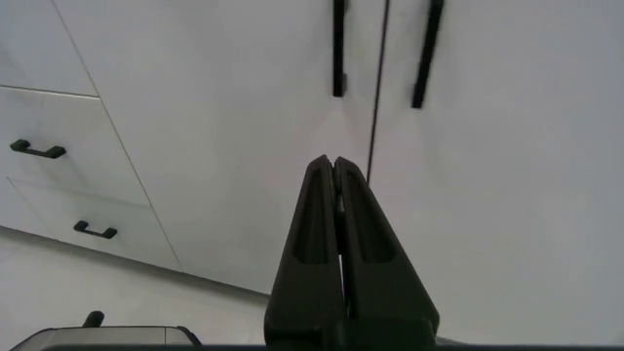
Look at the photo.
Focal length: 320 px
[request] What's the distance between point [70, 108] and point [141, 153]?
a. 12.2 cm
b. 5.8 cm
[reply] a
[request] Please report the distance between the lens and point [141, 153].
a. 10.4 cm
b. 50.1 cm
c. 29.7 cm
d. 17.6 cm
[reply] b
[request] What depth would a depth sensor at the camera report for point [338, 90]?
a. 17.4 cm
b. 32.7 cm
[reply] b
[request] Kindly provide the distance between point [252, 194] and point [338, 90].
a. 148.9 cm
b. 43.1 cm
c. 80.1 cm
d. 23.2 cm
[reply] d
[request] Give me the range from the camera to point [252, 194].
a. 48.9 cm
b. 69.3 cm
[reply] a
